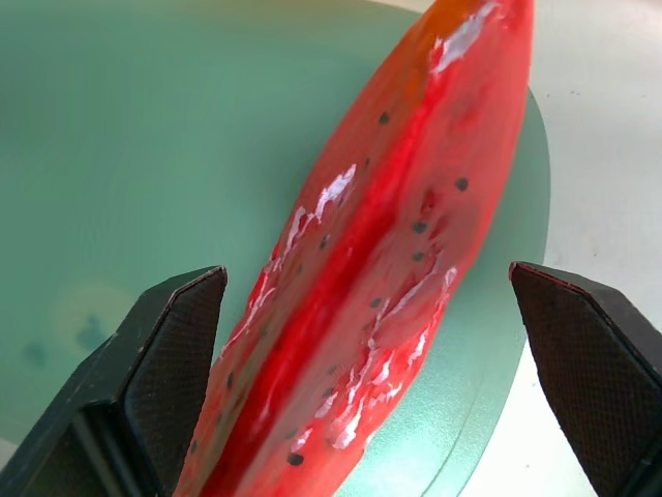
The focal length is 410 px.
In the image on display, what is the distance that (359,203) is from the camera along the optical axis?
0.08 metres

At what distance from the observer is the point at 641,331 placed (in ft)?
0.21

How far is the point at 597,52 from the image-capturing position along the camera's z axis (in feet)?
0.49

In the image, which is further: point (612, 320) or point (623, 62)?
point (623, 62)

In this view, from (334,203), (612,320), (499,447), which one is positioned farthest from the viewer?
(499,447)

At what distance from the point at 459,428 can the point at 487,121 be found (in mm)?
100

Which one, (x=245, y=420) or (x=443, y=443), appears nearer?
(x=245, y=420)

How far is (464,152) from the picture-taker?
8.4cm

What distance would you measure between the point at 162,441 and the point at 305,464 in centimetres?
4.3

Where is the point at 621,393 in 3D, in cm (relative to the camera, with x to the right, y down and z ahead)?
(4.7, 2.3, 6.5)

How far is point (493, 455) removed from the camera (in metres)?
0.13

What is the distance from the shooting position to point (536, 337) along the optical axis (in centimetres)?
9.1

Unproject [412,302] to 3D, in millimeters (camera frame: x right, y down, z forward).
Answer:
(21, 13, 98)

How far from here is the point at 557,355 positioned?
0.08 m

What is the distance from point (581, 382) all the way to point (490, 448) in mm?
72

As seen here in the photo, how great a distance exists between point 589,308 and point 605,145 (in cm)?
10.3

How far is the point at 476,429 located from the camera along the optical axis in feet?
0.44

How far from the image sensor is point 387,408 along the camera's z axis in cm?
11.6

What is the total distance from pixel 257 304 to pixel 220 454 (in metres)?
0.05

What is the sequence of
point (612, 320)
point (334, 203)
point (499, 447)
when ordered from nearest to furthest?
point (612, 320)
point (334, 203)
point (499, 447)

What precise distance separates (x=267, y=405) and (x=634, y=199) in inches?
5.69

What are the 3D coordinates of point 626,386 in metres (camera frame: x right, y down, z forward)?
(0.047, 0.022, 0.063)

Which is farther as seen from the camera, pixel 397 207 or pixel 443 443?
pixel 443 443
